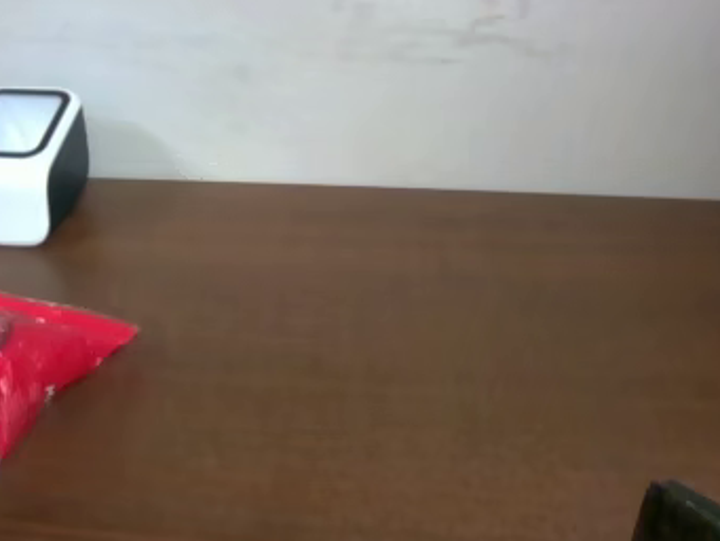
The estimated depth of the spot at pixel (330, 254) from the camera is 517 mm.
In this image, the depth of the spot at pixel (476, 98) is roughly 591 mm.
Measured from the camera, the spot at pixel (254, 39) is 564 mm away.
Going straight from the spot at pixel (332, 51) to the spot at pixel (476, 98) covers 128 mm.
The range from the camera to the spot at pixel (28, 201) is 483 mm.
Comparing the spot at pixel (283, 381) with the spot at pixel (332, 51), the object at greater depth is the spot at pixel (332, 51).
